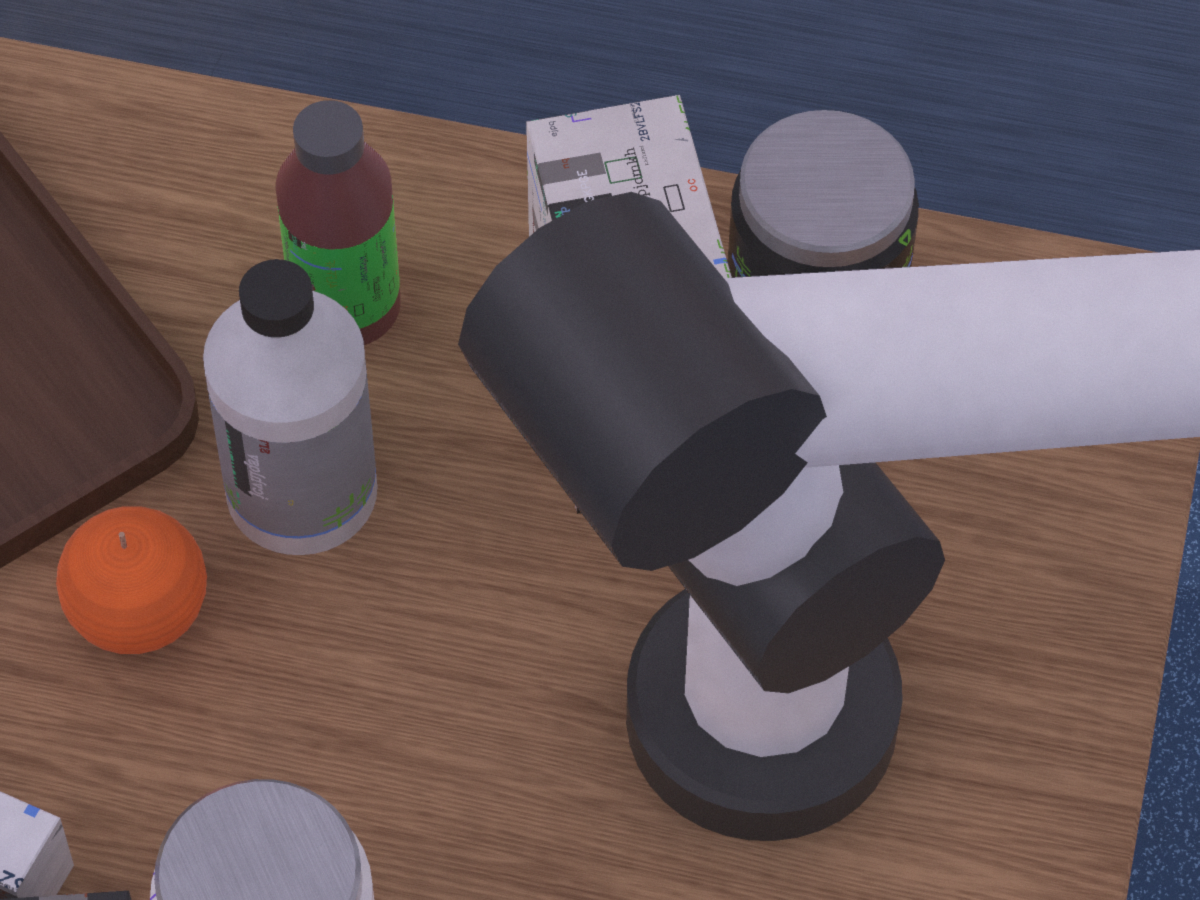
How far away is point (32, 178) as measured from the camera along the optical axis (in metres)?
1.674

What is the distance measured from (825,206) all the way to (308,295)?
23.7 centimetres

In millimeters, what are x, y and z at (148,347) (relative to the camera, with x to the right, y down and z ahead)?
(-206, -47, 1639)

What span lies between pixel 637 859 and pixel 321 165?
32.5cm

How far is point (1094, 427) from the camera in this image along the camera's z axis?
127.8cm

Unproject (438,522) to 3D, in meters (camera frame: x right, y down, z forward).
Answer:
(-0.072, 0.032, 1.600)

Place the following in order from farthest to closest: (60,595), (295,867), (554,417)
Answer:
1. (60,595)
2. (295,867)
3. (554,417)

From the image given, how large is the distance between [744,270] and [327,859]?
35.5 cm

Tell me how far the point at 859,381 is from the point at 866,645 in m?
0.209

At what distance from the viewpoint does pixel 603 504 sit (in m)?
1.205

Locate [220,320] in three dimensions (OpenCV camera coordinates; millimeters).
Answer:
(-160, -54, 1514)

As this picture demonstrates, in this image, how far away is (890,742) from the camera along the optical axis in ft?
4.955

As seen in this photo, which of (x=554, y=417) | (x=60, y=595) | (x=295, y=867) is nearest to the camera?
(x=554, y=417)

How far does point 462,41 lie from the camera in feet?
6.745

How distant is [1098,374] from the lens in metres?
1.265

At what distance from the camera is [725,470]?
1.220 meters

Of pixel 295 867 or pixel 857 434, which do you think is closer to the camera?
pixel 857 434

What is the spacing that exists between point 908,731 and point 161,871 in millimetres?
347

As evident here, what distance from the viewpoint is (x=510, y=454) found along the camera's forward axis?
161.9cm

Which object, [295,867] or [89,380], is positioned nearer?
[295,867]

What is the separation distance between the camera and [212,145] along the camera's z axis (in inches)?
67.17

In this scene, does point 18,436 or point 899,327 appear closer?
point 899,327

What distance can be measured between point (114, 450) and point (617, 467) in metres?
0.475
